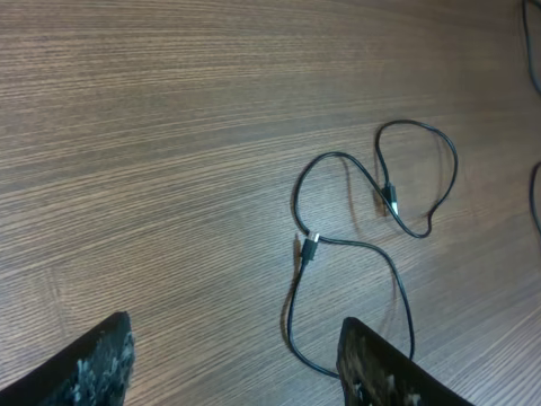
Q1. Estimate, in the real 3D scene, the distance from point (507, 100) to point (115, 270).
A1. ~57.1 cm.

Q2. Hey, which is nearer the camera, point (497, 241) or point (115, 270)?
A2. Point (115, 270).

Q3. ok so point (512, 384) and point (180, 270), which one is further away from the camera in this shot
A3. Point (512, 384).

Q4. Point (507, 100) or point (420, 46): which one is nearer the camera?
A4. Point (420, 46).

